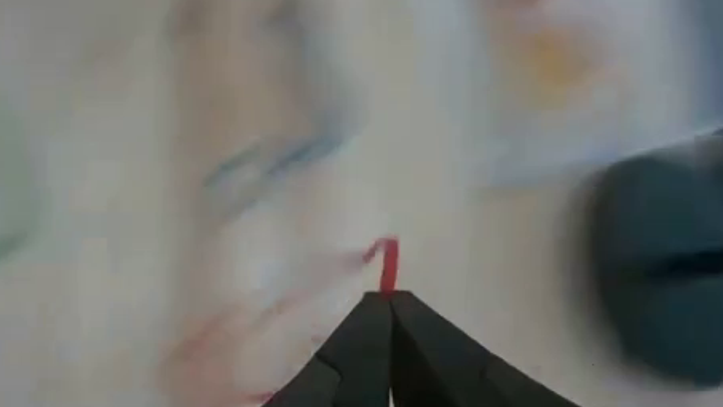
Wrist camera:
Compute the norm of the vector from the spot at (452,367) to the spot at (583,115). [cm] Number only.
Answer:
32.4
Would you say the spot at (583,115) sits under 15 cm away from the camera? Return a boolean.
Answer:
False
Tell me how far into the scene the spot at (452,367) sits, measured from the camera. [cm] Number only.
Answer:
7.1
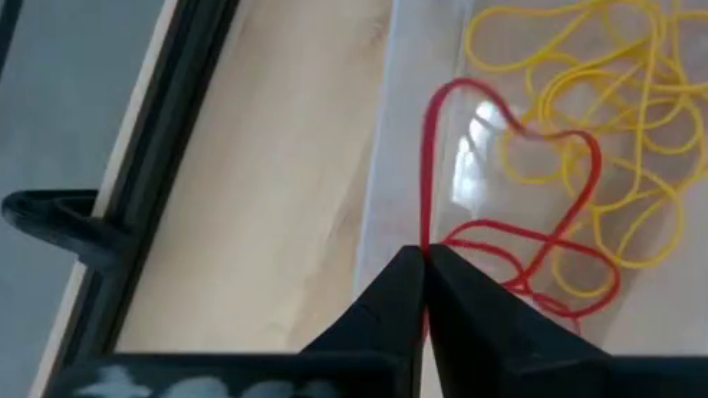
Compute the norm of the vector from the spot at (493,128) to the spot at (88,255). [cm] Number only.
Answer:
21.0
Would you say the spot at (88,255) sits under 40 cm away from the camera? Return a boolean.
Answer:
True
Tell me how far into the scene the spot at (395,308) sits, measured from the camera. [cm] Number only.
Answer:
7.3
